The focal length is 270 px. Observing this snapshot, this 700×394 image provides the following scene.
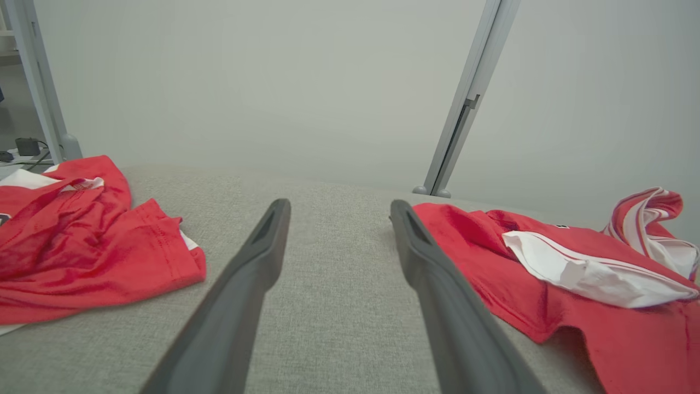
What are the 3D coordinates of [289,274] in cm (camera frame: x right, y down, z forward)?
(-5.3, 7.7, 24.1)

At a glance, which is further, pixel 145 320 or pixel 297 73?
pixel 297 73

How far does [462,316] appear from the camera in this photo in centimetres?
6.2

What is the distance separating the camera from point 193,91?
25.05 inches

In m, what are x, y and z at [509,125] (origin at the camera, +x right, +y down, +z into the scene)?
(0.402, -0.161, 0.665)

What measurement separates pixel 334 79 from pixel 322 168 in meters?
0.228

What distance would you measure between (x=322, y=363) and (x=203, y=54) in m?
0.670

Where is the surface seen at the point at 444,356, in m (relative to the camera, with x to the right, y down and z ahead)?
(0.022, 0.038, 0.061)

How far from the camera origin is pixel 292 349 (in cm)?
18.6

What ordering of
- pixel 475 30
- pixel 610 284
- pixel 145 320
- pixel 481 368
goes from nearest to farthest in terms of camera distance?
pixel 481 368
pixel 145 320
pixel 610 284
pixel 475 30

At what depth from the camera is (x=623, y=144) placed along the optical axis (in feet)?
2.224

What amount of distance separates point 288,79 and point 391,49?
24.2cm

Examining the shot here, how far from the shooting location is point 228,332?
59 millimetres

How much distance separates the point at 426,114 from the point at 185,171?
530 mm

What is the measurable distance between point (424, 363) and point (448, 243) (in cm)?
12.3

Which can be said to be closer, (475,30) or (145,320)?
(145,320)

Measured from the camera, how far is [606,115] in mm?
644

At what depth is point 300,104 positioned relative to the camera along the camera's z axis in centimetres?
64.9

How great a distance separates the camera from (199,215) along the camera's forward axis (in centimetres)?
29.9

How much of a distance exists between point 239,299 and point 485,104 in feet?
2.357

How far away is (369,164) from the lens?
722mm

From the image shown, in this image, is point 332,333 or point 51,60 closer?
point 332,333

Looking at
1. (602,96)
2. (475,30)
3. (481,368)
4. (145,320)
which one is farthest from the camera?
(602,96)
